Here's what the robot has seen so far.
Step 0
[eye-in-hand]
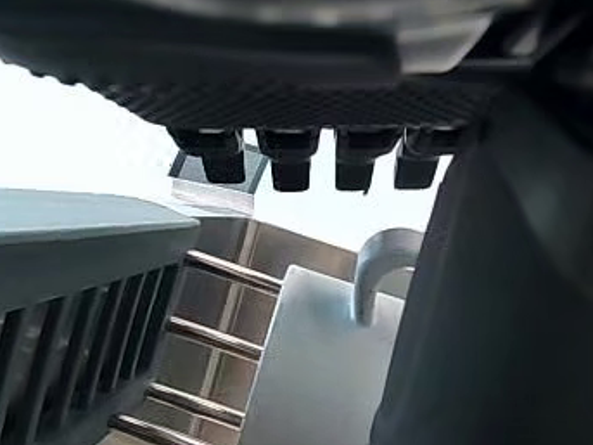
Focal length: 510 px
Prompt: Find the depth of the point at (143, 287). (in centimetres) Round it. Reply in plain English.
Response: Around 19 cm.

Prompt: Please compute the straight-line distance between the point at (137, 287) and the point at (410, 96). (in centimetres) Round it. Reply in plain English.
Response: Straight line: 14 cm.

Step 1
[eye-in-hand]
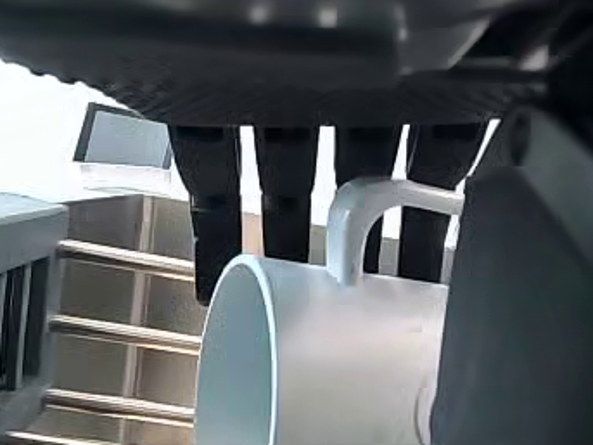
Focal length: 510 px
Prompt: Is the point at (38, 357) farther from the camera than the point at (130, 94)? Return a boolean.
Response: true

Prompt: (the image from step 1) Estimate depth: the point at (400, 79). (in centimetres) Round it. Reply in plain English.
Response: It's 6 cm away.

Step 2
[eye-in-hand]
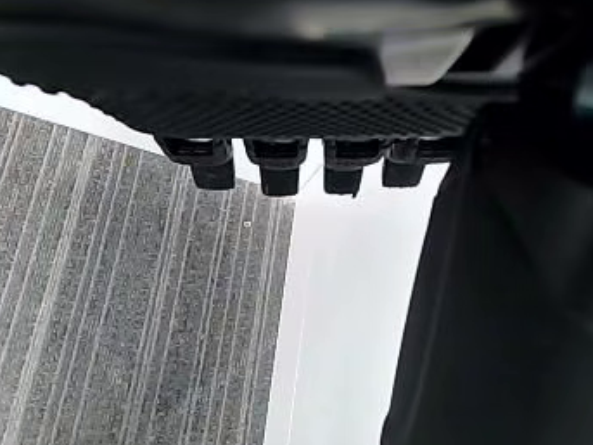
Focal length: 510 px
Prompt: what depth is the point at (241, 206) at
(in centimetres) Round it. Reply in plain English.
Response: I'd estimate 74 cm.

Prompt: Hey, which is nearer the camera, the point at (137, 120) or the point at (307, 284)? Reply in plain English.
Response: Closer: the point at (137, 120)

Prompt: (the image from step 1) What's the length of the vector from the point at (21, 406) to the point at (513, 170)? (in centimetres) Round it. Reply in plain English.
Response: approx 19 cm

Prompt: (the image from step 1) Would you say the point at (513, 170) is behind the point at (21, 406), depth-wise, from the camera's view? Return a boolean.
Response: false

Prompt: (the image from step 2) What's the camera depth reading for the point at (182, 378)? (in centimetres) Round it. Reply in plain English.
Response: It's 63 cm away.

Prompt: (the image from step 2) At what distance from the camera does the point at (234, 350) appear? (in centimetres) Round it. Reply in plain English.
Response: 66 cm.

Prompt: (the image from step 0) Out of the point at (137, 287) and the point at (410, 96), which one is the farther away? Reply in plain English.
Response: Probably the point at (137, 287).

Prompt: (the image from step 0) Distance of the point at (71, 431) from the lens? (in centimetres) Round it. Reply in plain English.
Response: I'd estimate 16 cm.

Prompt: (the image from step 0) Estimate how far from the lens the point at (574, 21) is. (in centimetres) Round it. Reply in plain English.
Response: It's 5 cm away.

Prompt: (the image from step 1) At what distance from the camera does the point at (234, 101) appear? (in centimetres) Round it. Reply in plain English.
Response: The point at (234, 101) sits about 7 cm away.

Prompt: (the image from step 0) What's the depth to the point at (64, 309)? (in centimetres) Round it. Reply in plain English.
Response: About 14 cm from the camera.

